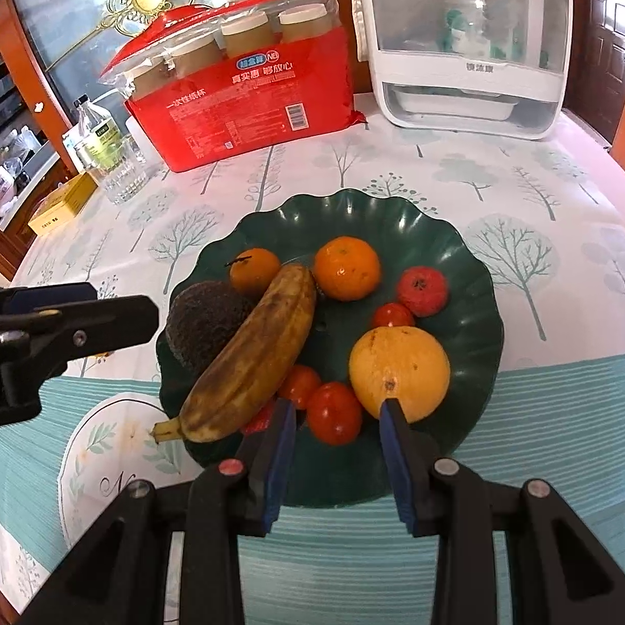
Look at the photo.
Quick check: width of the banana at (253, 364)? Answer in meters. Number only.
0.035
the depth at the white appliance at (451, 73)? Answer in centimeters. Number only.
25.1
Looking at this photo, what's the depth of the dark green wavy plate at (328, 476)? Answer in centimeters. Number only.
15.9
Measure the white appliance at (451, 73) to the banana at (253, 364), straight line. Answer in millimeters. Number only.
360
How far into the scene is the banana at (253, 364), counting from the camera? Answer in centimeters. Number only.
14.8
